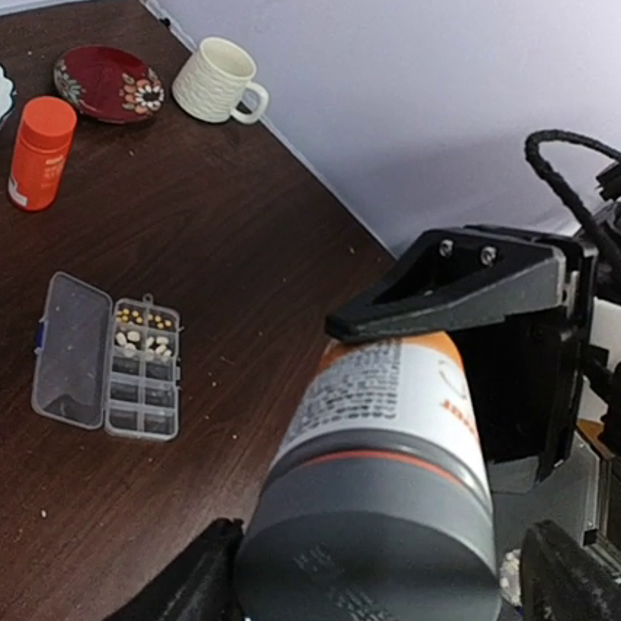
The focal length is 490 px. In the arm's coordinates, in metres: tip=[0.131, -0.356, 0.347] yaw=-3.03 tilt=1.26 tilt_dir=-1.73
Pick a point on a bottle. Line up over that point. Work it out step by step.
Bottle: pixel (50, 119)
Going straight down, the gripper lands at: (386, 549)
Gap right in the picture ≈ -0.198 m
Gap up in the picture ≈ 0.316 m
Picture right, in the arm's axes = (cos(yaw), sin(yaw)) = (cos(-3.03), sin(-3.03)) = (-0.994, -0.111)
Picture up, in the arm's axes = (-sin(yaw), cos(yaw)) = (0.111, -0.994)
Move = gap right × picture right + gap up × picture up = -0.198 × (-0.994, -0.111) + 0.316 × (0.111, -0.994) = (0.232, -0.292) m
Goal = tip + move = (0.131, -0.356) + (0.232, -0.292) = (0.363, -0.648) m
Distance to move = √(0.232² + (-0.292)²) = 0.373 m
Lined up to begin with (within 0.02 m)? 0.373 ≥ 0.02, so no
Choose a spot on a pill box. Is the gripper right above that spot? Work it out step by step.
Pill box: pixel (95, 381)
Going straight down, the gripper lands at: (386, 549)
Gap right in the picture ≈ -0.058 m
Gap up in the picture ≈ 0.167 m
Picture right, in the arm's axes = (cos(yaw), sin(yaw)) = (cos(-3.03), sin(-3.03)) = (-0.994, -0.111)
Picture up, in the arm's axes = (-sin(yaw), cos(yaw)) = (0.111, -0.994)
Move = gap right × picture right + gap up × picture up = -0.058 × (-0.994, -0.111) + 0.167 × (0.111, -0.994) = (0.076, -0.160) m
Goal = tip + move = (0.131, -0.356) + (0.076, -0.160) = (0.207, -0.516) m
Distance to move = √(0.076² + (-0.160)²) = 0.177 m
Lined up (within 0.02 m)? 0.177 ≥ 0.02, so no
